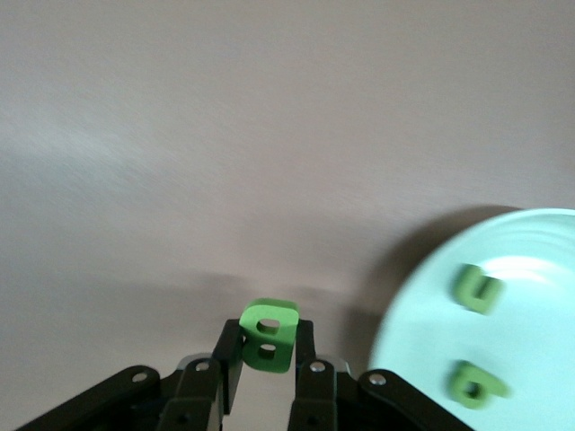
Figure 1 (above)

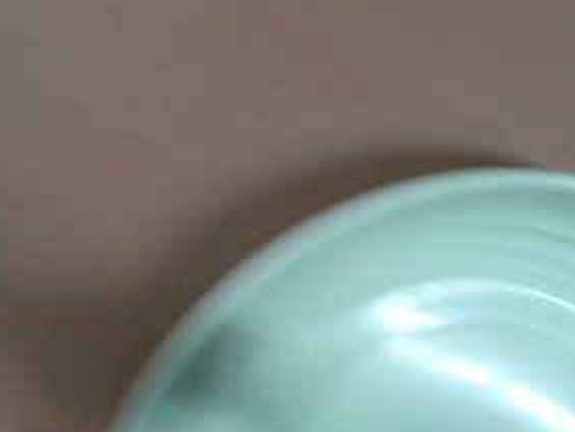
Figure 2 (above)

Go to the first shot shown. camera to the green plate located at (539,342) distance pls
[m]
0.21 m
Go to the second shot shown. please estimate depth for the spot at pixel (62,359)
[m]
0.19 m
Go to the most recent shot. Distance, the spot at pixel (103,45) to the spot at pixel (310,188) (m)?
0.06 m
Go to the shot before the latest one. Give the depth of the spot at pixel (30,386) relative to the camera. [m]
0.20 m
